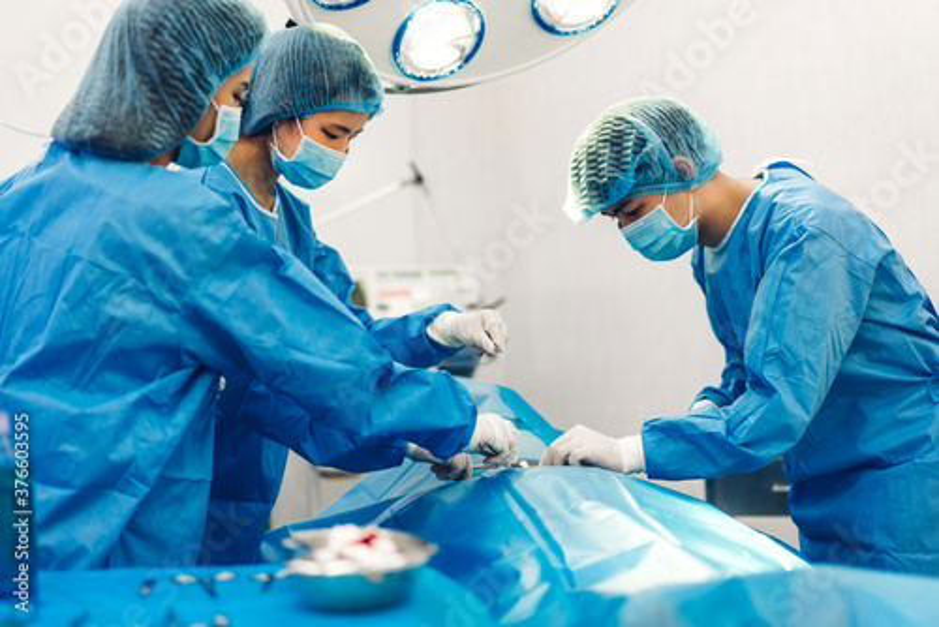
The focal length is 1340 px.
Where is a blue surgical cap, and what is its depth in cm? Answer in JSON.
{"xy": [639, 154], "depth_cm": 235.1}
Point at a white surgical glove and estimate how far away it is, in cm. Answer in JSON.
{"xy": [596, 451], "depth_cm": 225.8}
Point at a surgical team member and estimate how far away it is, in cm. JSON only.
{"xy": [310, 156], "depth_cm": 243.0}
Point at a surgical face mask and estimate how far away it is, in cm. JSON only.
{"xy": [661, 233], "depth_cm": 241.2}
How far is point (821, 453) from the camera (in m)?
2.31
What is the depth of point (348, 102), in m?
2.42
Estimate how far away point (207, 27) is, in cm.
196.1
